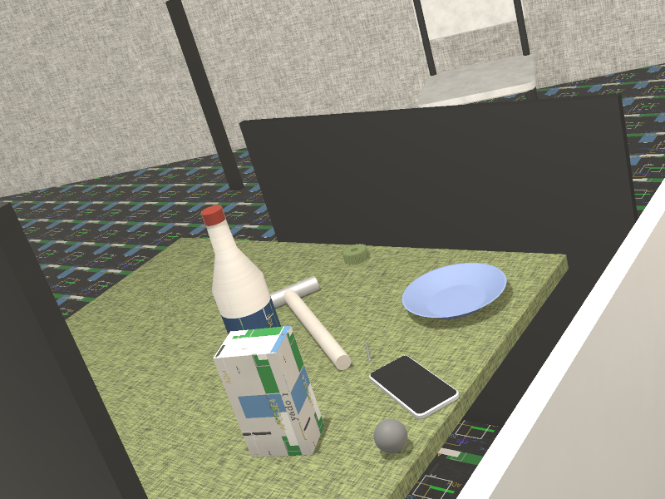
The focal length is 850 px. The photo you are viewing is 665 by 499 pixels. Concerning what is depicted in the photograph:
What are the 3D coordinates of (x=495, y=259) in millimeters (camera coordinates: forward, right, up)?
(1462, 278, -18)

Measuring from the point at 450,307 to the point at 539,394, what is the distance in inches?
28.61

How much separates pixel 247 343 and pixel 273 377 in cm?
5.7

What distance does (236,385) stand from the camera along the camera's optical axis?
1095 mm

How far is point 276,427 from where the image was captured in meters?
1.111

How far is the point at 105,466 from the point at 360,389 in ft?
1.958

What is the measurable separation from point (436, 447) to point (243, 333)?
0.948 ft

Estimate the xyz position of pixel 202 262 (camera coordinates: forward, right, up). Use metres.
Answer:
(1.803, -0.275, -0.027)

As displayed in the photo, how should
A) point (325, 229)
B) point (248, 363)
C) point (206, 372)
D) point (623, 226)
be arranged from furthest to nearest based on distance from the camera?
point (325, 229) → point (623, 226) → point (206, 372) → point (248, 363)

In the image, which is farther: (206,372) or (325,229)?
(325,229)

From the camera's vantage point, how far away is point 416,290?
1404mm

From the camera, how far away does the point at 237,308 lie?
1185 millimetres

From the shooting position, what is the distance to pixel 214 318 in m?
1.554

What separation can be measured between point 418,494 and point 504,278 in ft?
2.773

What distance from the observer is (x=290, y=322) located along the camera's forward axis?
57.51 inches

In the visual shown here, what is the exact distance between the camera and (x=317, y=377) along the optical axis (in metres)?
1.283

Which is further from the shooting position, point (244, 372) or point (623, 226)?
point (623, 226)

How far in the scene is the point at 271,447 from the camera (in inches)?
44.52

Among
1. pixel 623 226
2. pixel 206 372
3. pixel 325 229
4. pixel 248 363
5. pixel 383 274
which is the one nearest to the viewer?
pixel 248 363

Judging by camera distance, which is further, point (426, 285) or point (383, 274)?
point (383, 274)

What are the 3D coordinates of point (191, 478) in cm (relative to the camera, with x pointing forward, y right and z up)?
(114.4, -18.9, -30.7)

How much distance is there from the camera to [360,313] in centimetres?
142.3

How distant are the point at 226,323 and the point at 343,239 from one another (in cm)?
93.6
